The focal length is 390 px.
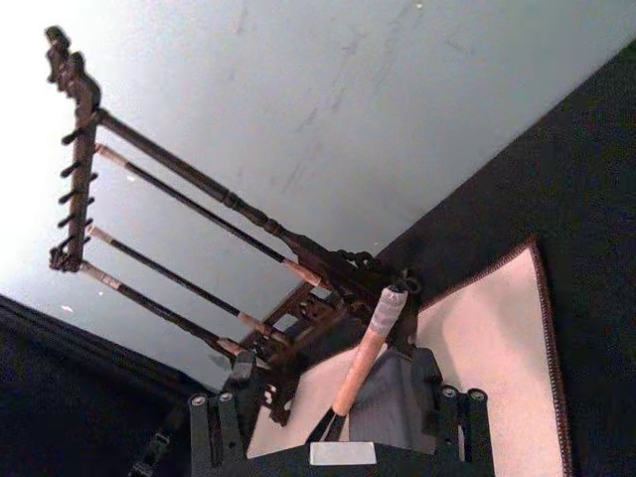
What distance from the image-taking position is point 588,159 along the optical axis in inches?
11.02

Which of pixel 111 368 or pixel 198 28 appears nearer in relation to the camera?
pixel 198 28

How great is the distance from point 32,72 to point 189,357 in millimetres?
751

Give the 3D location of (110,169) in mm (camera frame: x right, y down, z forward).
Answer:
(-309, -105, 587)

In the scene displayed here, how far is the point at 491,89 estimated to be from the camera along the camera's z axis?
0.367 m

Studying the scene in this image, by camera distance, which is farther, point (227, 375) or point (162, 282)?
point (227, 375)

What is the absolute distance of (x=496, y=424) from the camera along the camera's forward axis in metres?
0.229

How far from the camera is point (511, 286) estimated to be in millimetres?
277

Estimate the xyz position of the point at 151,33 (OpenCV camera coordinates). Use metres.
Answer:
(-0.176, -0.220, 0.415)

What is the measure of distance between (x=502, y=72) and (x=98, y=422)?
3.761ft

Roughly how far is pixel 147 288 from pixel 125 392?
419mm

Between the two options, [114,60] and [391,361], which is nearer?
[391,361]

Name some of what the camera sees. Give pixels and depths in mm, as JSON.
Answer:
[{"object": "brush handle", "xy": [362, 353], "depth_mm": 257}]

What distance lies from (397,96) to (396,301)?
0.813ft

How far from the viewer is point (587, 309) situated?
219 mm

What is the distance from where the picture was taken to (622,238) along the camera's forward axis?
22.3 centimetres

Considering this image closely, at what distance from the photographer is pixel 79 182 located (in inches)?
14.37

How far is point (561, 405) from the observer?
19.8 cm
